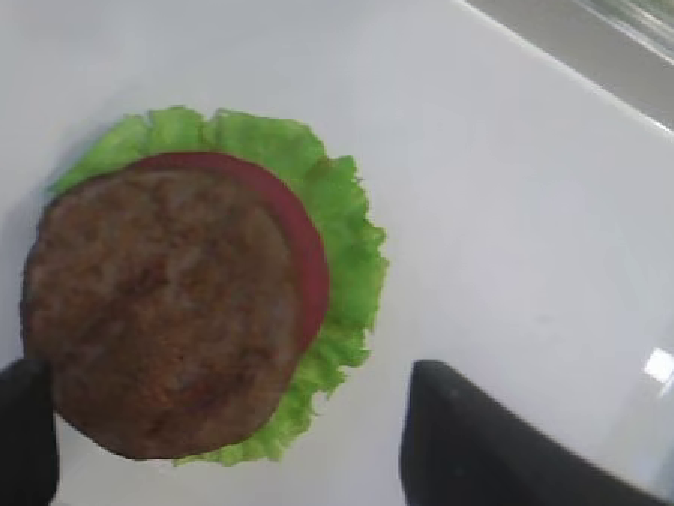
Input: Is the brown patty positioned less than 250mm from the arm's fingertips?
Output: yep
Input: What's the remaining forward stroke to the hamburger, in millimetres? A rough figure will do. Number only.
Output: 104
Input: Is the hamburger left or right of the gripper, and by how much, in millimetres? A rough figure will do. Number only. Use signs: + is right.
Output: -8
